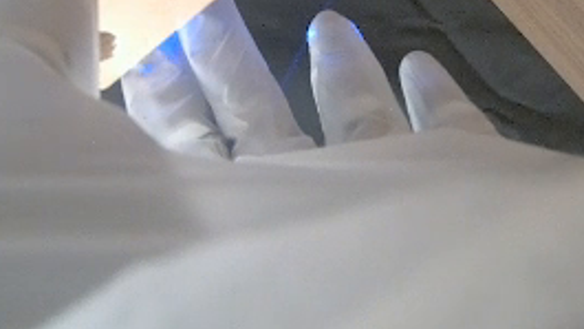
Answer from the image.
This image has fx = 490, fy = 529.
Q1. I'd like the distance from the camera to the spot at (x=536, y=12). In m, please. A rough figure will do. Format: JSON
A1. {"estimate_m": 0.41}

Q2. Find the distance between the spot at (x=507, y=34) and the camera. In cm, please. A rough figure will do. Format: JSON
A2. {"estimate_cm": 48}

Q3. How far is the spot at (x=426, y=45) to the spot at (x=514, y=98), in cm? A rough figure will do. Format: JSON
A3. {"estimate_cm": 10}

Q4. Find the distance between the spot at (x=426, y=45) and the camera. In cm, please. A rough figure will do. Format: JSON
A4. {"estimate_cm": 51}

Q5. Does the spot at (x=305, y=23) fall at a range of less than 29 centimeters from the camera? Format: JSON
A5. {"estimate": false}

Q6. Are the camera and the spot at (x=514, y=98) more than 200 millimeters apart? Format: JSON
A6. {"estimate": true}

